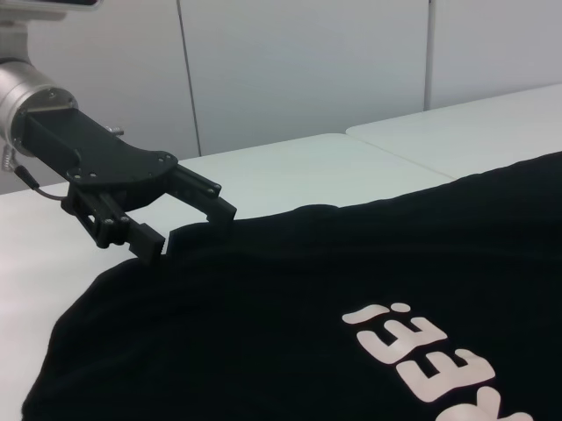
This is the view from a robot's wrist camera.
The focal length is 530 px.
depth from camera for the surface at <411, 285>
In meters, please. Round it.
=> 0.40 meters
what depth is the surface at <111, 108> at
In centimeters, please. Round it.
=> 73 centimeters
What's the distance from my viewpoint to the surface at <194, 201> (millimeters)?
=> 406 millimeters
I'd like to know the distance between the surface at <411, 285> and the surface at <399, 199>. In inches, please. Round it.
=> 6 inches
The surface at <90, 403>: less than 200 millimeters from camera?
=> no
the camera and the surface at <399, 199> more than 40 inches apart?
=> no
